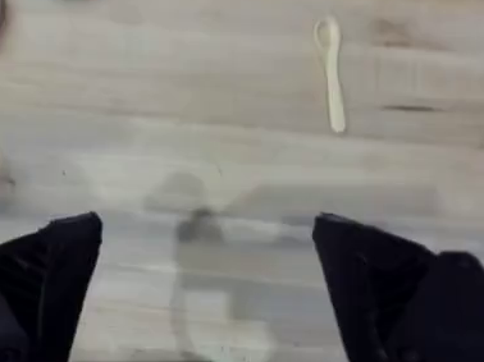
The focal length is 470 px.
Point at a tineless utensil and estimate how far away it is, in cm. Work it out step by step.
Position in the image: (334, 70)
Opposite edges: (326, 17), (333, 130)
Apparent size = sqrt((333 - 326)**2 + (130 - 17)**2) = 113 px
Physical size ~ 11.0 cm
Distance from the camera = focal length * physical size / apparent size = 470 * 11.0 / 113 = 45.8 cm
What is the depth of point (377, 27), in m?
0.448
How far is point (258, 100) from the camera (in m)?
0.448
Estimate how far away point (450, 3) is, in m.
0.447
